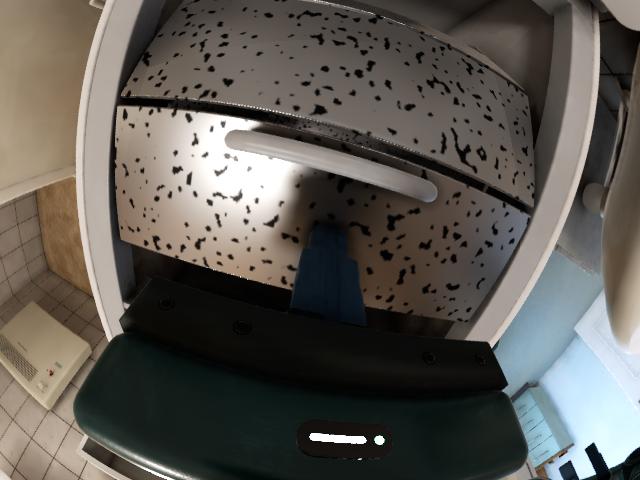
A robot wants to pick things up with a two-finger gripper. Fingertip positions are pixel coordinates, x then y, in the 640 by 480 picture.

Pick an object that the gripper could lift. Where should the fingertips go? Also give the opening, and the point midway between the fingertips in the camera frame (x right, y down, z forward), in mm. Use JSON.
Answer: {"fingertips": [[326, 185], [343, 125]], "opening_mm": 33, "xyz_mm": [7, -42, 122]}

